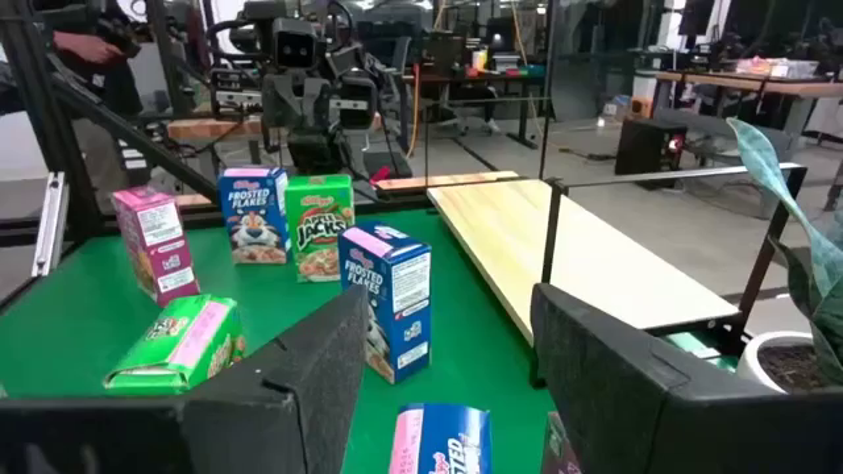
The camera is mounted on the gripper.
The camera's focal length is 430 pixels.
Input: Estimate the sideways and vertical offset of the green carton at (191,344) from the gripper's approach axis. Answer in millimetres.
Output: Left 131 mm, down 77 mm
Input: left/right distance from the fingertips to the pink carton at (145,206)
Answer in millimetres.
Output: Left 289 mm
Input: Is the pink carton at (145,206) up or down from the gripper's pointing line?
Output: Down
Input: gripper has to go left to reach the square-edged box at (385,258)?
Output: Yes
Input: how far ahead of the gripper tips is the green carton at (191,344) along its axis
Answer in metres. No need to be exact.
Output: 0.09 m
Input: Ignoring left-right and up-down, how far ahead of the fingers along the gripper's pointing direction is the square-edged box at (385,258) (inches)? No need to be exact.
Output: 8 in
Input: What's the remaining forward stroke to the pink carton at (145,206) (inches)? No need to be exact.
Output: 13 in
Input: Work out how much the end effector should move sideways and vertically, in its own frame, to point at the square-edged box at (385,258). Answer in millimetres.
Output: Left 36 mm, down 71 mm
